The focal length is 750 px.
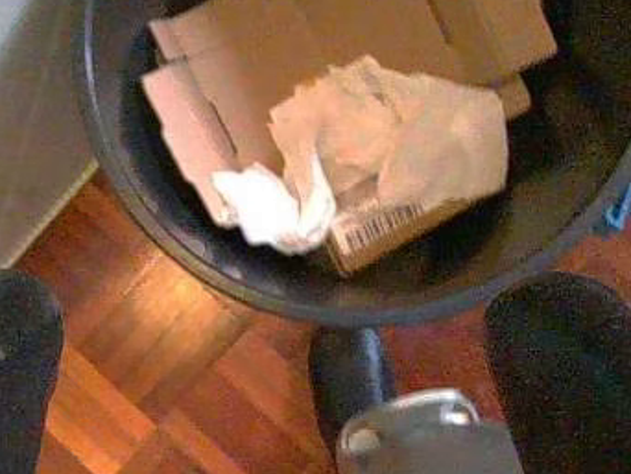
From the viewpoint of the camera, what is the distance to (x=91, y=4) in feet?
1.366

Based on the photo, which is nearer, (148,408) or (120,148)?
(120,148)

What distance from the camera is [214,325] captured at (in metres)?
0.664

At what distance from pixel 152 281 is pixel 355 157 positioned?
25.5 centimetres

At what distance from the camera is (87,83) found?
1.369 ft

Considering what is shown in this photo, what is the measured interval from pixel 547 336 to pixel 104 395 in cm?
62.6

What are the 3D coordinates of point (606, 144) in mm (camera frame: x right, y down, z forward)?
(142, -45, 393)

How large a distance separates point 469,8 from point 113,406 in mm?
445

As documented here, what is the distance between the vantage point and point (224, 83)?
51.8 centimetres

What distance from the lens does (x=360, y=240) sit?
1.596 feet

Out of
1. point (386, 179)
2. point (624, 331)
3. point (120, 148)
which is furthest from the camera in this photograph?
point (386, 179)

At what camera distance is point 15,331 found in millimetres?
79

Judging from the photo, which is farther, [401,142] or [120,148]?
[401,142]

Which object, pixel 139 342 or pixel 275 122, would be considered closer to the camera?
pixel 275 122

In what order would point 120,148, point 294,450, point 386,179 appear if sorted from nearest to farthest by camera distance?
point 120,148 → point 386,179 → point 294,450

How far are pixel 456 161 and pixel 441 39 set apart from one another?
0.075 m

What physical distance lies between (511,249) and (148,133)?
231 millimetres

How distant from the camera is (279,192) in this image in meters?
0.511

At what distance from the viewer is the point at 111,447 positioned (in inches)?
26.05

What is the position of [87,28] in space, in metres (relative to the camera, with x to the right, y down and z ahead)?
(-0.130, -0.118, 0.418)

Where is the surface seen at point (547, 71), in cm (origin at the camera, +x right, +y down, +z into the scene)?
(13.1, -9.5, 45.7)

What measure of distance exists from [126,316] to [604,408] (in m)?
0.624

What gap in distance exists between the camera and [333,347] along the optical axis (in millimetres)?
641
